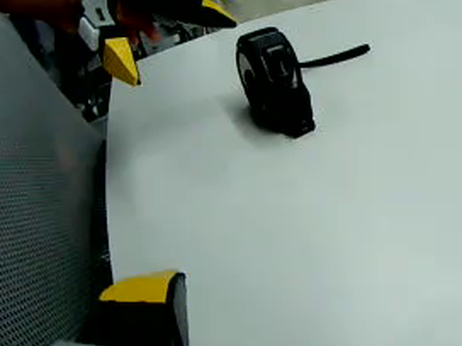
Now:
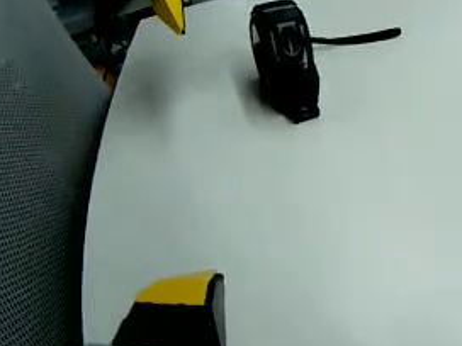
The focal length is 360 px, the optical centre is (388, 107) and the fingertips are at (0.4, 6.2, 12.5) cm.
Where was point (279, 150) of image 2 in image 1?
[285, 163]
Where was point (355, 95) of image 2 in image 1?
[343, 107]
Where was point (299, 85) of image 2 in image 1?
[294, 102]
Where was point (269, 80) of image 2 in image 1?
[263, 103]
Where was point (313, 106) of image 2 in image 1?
[310, 119]
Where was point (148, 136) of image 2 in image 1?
[150, 169]
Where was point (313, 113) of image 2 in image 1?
[310, 126]
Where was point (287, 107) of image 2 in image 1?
[285, 125]
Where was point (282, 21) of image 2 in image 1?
[270, 46]
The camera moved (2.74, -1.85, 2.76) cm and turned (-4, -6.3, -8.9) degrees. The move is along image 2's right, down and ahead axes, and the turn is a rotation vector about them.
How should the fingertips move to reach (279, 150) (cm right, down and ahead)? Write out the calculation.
Same point in image 1: (285, 163)
Lens distortion: small
Corrected for the turn = (285, 163) rotated by (4, 6.3, 8.9) degrees = (322, 123)
Disparity in x = 322 - 279 = 43 px
Pixels from centre = 322 - 388 = -66 px
Depth = (focal length × move right - pixels from centre × move ahead) / disparity = (360 × 2.74 - (-66) × 2.76) / 43 = (986.4 - (-182.16)) / 43 = 1168.56 / 43 = 27.2 cm
Right of the camera ≈ -8.6 cm
Down from the camera ≈ 3.4 cm
From the fingertips = (right, down, depth) - fingertips = (-8.6, 3.4, 27.2) - (0.4, 6.2, 12.5) = (-9.0, -2.8, 14.7) cm
If I closed now, would that point be between the fingertips? no
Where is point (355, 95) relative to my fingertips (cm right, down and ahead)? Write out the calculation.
Same point in image 1: (343, 107)
Lens distortion: small
Corrected for the turn = (343, 107) rotated by (4, 6.3, 8.9) degrees = (385, 78)
Disparity in x = 385 - 355 = 30 px
Pixels from centre = 385 - 388 = -3 px
Depth = (focal length × move right - pixels from centre × move ahead) / disparity = (360 × 2.74 - (-3) × 2.76) / 30 = (986.4 - (-8.28)) / 30 = 994.68 / 30 = 33.2 cm
Right of the camera = (x - centre x) × depth / focal length = (355 - 388) × 33.2 / 360 = -3.0 cm
Down from the camera = (y - centre y) × depth / focal length = (95 - 107) × 33.2 / 360 = -1.1 cm
From the fingertips = (right, down, depth) - fingertips = (-3.0, -1.1, 33.2) - (0.4, 6.2, 12.5) = (-3.4, -7.3, 20.7) cm
If I closed now, would that point be between the fingertips? no
